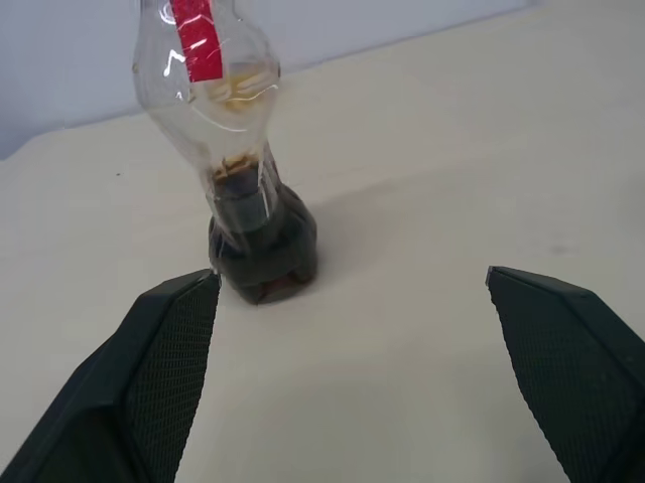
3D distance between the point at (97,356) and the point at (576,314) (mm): 82
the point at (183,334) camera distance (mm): 77
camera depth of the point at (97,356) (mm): 65
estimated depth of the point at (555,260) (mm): 192
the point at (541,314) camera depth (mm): 80
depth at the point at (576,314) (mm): 70
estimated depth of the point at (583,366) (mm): 67
